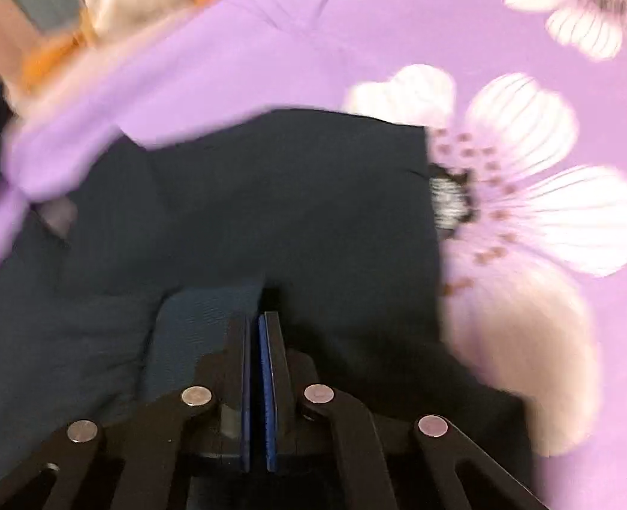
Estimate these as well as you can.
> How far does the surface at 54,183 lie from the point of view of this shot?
The camera is 37.6 cm from the surface at 54,183.
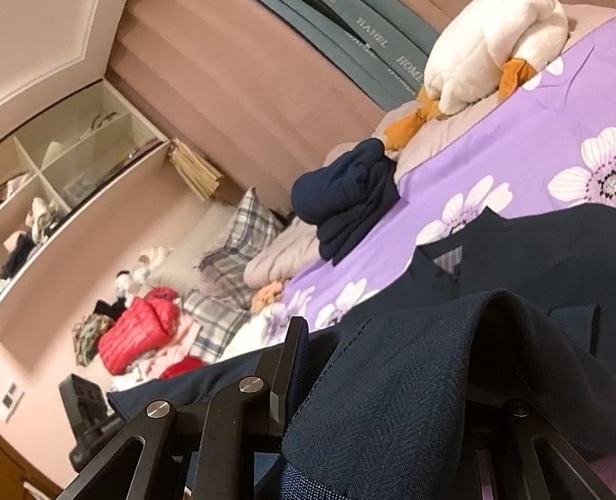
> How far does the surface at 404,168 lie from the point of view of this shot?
The camera is 75.5 cm from the surface at 404,168.
